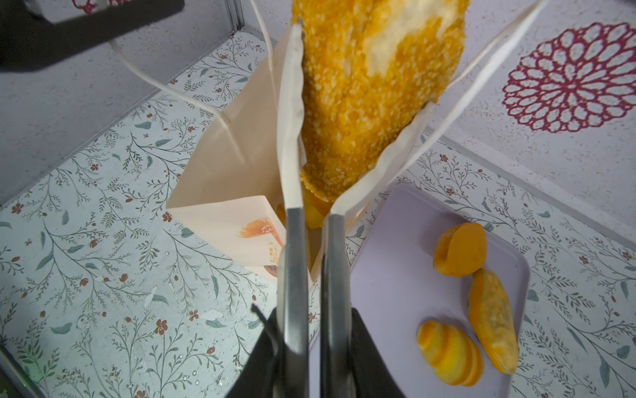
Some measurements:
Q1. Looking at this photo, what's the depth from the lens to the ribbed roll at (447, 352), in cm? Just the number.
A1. 30

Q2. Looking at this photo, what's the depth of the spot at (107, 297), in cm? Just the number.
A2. 34

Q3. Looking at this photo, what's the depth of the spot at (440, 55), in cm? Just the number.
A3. 10

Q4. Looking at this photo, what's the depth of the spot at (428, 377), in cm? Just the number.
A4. 33

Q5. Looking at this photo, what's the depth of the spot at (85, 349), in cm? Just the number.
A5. 31

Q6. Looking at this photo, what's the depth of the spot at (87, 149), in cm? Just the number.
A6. 43

